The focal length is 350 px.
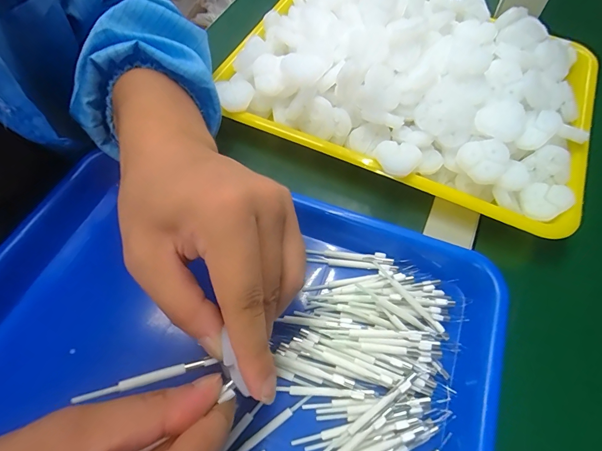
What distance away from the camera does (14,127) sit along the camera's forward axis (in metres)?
0.238

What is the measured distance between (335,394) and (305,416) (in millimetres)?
22

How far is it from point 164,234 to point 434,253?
0.594ft

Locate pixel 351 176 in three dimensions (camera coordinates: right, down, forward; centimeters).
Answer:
(4.6, -4.4, 31.4)

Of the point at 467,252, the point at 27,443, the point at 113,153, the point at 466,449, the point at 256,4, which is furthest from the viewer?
the point at 256,4

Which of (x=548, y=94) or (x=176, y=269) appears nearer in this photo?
(x=176, y=269)

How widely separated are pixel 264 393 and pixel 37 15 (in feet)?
0.860

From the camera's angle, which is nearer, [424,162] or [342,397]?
[342,397]

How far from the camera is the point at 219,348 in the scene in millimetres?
180

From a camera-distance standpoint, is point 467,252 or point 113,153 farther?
point 113,153

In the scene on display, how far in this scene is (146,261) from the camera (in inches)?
7.11

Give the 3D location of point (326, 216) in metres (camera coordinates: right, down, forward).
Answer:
(0.020, -0.007, 0.265)

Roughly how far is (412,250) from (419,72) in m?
0.155

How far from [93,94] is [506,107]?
312 mm

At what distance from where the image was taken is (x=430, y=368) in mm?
225

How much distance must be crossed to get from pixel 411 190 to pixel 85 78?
0.843 feet

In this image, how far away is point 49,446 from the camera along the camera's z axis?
0.473 feet

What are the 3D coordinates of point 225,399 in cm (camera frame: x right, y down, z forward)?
(-3.6, 8.5, 17.8)

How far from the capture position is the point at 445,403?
0.217 meters

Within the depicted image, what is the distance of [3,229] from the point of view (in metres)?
0.271

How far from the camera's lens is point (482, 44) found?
300 millimetres

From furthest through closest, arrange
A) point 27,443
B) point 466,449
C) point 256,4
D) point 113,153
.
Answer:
point 256,4 > point 113,153 > point 466,449 > point 27,443

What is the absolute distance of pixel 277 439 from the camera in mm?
215
